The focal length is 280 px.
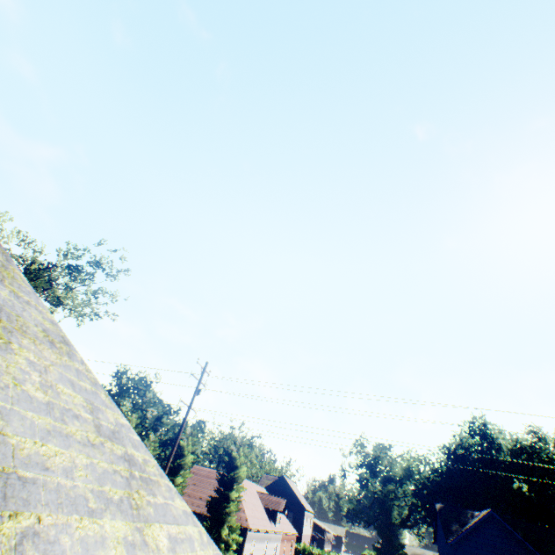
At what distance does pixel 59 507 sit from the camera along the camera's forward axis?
251 cm

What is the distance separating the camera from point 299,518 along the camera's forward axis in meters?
51.3

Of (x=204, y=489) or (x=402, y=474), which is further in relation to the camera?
(x=402, y=474)

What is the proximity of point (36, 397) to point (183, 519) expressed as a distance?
111 inches

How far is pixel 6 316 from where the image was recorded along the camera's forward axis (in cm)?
371

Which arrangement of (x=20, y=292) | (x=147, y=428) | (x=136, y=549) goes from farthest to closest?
1. (x=147, y=428)
2. (x=20, y=292)
3. (x=136, y=549)

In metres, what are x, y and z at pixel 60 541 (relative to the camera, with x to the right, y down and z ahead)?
(-1.80, 2.18, 2.30)

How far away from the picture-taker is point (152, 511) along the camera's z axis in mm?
3666

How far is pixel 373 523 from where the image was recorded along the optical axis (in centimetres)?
7265

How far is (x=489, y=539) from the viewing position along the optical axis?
113 feet

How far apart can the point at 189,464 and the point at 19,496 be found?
3446 cm

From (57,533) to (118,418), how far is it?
7.65 feet

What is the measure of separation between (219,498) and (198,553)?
29343 mm

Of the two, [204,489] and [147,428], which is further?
[147,428]

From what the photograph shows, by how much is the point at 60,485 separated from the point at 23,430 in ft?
2.09

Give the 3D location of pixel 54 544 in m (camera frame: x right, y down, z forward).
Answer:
(-1.80, 2.16, 2.24)

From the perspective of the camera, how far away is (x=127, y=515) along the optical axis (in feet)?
10.5

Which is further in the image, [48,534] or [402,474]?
[402,474]

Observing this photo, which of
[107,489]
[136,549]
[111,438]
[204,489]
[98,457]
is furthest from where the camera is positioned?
[204,489]

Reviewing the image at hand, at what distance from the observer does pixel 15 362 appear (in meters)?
3.27

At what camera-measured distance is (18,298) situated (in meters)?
4.30

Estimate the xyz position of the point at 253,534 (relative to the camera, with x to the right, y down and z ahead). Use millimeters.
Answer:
(-2531, 26577, 28951)

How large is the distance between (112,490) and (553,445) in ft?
225
